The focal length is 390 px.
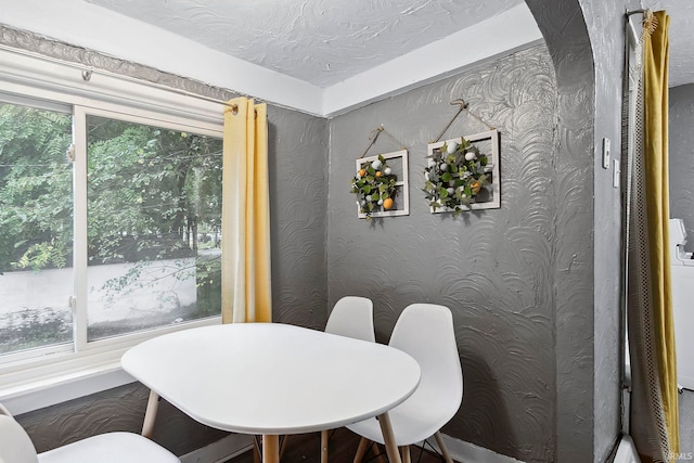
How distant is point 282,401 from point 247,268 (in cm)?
117

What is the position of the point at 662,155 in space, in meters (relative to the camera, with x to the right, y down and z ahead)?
(1.44, -0.35, 1.76)

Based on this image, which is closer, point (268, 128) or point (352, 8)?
point (352, 8)

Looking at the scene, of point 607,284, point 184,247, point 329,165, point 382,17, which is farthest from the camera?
point 329,165

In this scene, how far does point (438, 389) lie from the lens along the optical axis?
1.80 metres

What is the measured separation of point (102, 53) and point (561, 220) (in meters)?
2.14

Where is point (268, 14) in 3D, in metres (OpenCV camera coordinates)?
(-0.38, -1.05, 1.86)

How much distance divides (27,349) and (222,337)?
0.83 meters

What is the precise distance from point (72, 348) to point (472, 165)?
2110 millimetres

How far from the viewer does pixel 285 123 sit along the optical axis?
259cm

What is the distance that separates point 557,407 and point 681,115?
2787mm

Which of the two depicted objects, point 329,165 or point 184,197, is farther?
point 329,165

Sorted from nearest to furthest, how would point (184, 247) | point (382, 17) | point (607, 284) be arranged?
point (607, 284), point (382, 17), point (184, 247)

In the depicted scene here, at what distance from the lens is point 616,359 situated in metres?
1.70

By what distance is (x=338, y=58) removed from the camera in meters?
2.31

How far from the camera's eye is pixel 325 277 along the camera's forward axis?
9.18 feet

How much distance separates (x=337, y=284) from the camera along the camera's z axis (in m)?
2.74

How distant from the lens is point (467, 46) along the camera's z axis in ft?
6.50

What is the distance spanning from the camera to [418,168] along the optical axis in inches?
89.7

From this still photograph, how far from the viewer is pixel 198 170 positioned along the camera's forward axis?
2.28 metres

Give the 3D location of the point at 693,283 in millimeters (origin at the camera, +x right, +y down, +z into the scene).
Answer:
(2380, 358, 2650)

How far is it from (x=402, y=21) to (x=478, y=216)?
1.05 metres

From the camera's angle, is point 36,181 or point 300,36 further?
point 300,36
